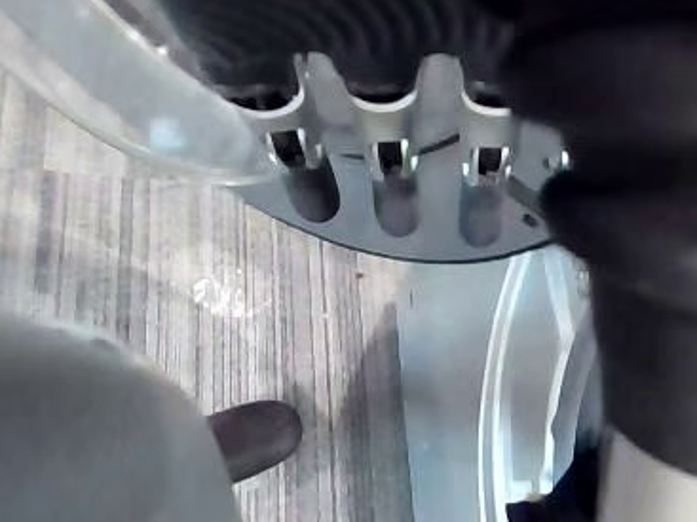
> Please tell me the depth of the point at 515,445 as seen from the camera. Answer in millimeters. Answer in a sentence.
The distance between the lens and the point at 515,445 is 329 mm.
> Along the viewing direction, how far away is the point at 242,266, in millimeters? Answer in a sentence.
Measured from the camera, the point at 242,266 is 639 mm away.
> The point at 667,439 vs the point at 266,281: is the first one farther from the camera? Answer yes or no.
No
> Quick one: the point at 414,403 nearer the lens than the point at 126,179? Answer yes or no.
Yes
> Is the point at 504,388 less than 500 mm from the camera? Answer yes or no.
Yes
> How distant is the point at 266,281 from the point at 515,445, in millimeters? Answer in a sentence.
Going straight from the point at 515,445 to the point at 266,281 covers 372 mm.
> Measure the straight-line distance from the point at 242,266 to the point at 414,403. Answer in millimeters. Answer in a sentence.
Taking depth into account, the point at 242,266 and the point at 414,403 are 241 mm apart.
